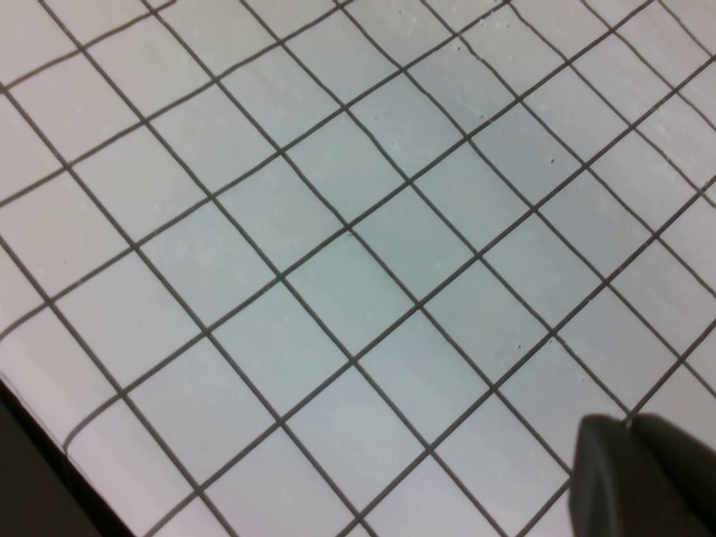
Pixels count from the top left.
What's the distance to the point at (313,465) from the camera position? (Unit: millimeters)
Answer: It's about 265 mm away.
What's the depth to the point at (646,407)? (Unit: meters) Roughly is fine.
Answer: Close to 0.30 m.
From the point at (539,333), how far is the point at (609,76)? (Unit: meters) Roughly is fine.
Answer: Close to 0.15 m.
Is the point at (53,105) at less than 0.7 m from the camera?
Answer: yes
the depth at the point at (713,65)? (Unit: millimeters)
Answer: The point at (713,65) sits about 381 mm away.
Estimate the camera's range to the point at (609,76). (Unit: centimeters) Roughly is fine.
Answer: Approximately 36 cm.
